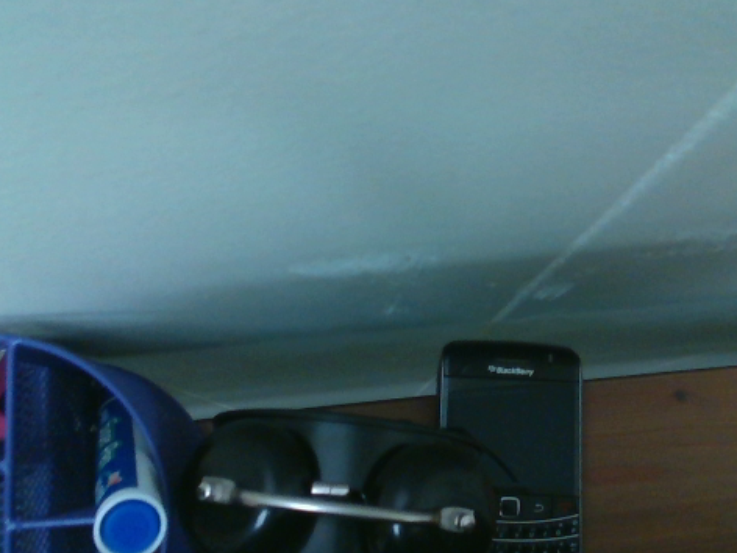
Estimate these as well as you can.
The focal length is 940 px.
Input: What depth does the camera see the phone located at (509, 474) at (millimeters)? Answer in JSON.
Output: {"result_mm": 379}
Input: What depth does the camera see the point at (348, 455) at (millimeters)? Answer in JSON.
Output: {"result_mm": 300}
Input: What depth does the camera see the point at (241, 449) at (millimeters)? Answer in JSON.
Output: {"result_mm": 286}
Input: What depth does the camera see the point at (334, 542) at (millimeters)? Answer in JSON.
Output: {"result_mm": 293}
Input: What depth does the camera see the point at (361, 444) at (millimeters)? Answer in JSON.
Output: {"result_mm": 301}
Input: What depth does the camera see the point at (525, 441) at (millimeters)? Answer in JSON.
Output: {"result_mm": 381}
